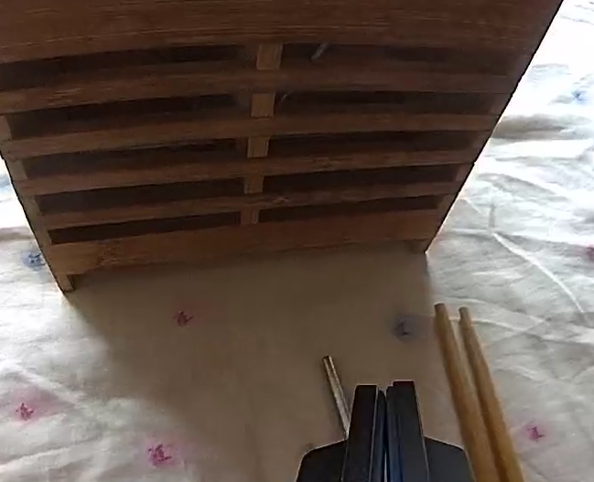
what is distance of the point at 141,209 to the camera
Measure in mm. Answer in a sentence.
The distance between the camera and the point at 141,209 comes out to 163 mm.
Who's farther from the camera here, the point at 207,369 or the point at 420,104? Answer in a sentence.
Of the point at 207,369 and the point at 420,104, the one farther from the camera is the point at 207,369.
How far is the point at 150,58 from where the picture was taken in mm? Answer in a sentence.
In camera coordinates, the point at 150,58 has a depth of 123 mm.
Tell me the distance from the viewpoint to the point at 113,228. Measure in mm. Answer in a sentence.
The point at 113,228 lies at roughly 168 mm from the camera.
